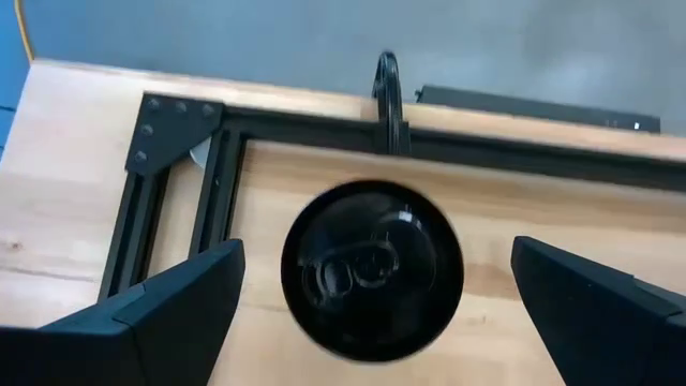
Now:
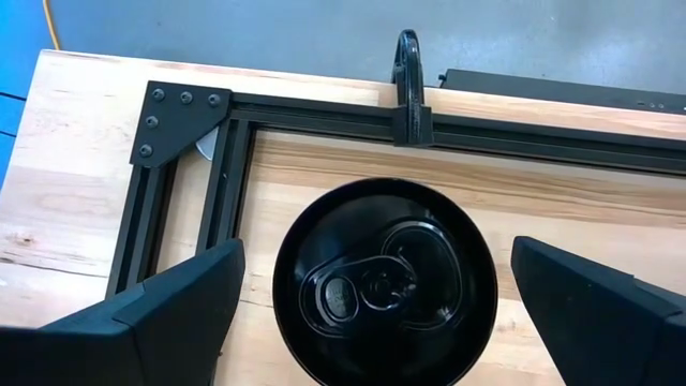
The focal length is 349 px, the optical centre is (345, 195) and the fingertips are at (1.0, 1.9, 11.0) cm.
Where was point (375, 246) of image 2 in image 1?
[366, 235]
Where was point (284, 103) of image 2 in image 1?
[274, 116]
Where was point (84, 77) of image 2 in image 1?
[76, 87]
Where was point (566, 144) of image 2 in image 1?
[530, 156]
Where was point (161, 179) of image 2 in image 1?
[155, 185]
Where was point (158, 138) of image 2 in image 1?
[152, 146]
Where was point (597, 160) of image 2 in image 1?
[557, 170]
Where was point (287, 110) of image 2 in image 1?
[276, 123]
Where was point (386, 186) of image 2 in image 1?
[373, 185]
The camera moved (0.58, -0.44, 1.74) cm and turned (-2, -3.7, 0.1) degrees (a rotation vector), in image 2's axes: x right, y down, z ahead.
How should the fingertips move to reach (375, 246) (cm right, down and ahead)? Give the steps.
Same point in image 1: (366, 235)
Lens distortion: small
Corrected for the turn = (366, 235) rotated by (2, 3.7, -0.1) degrees = (389, 223)
Shift in y = 223 - 246 = -23 px
Pixels from centre = 223 - 195 = 28 px
Depth = (focal length · move down - pixels from centre · move ahead) / shift = (349 · (-0.44) - 28 · 1.74) / (-23) = (-153.56 - 48.72) / (-23) = -202.28 / (-23) = 8.8 cm
Right of the camera = (x - centre x) · depth / focal length = (375 - 345) · 8.8 / 349 = 0.8 cm
Down from the camera = (y - centre y) · depth / focal length = (246 - 195) · 8.8 / 349 = 1.3 cm
From the fingertips = (right, down, depth) - fingertips = (0.8, 1.3, 8.8) - (1.0, 1.9, 11.0) = (-0.2, -0.6, -2.2) cm
Between the fingers? maybe
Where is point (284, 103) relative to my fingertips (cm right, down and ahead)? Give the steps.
Same point in image 1: (274, 116)
Lens distortion: small
Corrected for the turn = (274, 116) rotated by (2, 3.7, -0.1) degrees = (297, 104)
Shift in x = 297 - 284 = 13 px
Pixels from centre = 297 - 345 = -48 px
Depth = (focal length · move right - pixels from centre · move ahead) / shift = (349 · 0.58 - (-48) · 1.74) / 13 = (202.42 - (-83.52)) / 13 = 285.94 / 13 = 22.0 cm
Right of the camera = (x - centre x) · depth / focal length = (284 - 345) · 22.0 / 349 = -3.8 cm
Down from the camera = (y - centre y) · depth / focal length = (103 - 195) · 22.0 / 349 = -5.8 cm
From the fingertips = (right, down, depth) - fingertips = (-3.8, -5.8, 22.0) - (1.0, 1.9, 11.0) = (-4.8, -7.7, 11.0) cm
Between the fingers? no
